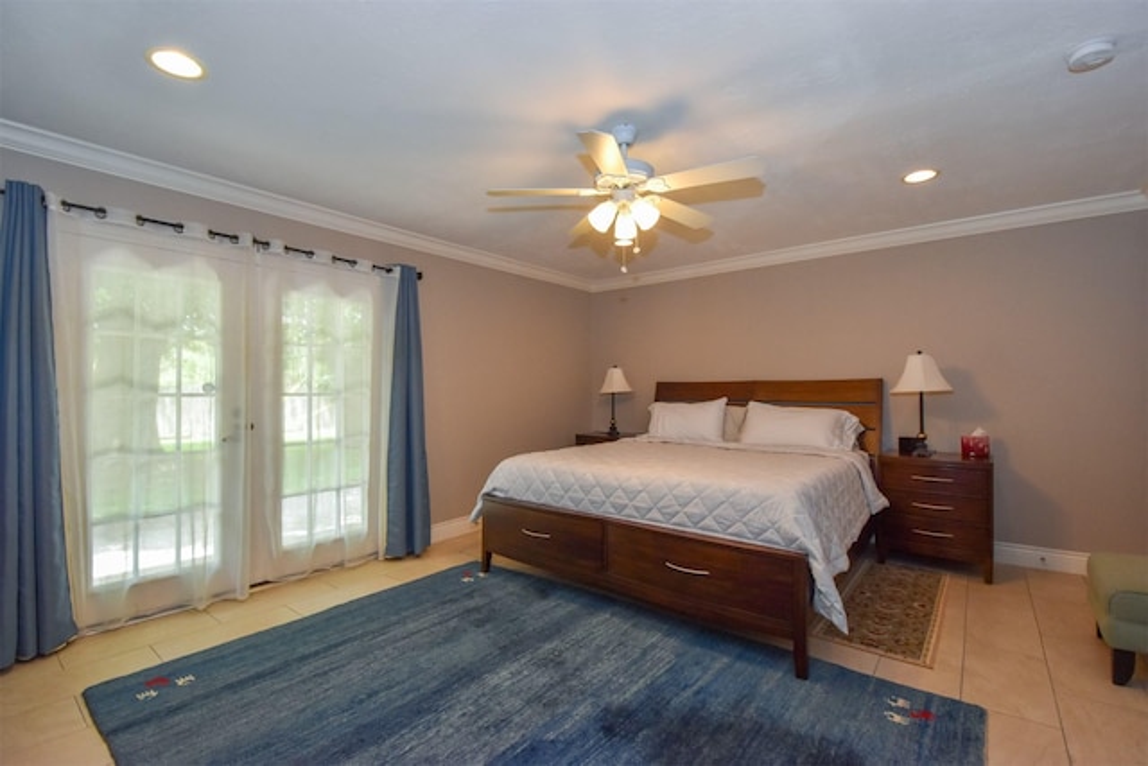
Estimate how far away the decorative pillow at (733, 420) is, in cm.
450.4
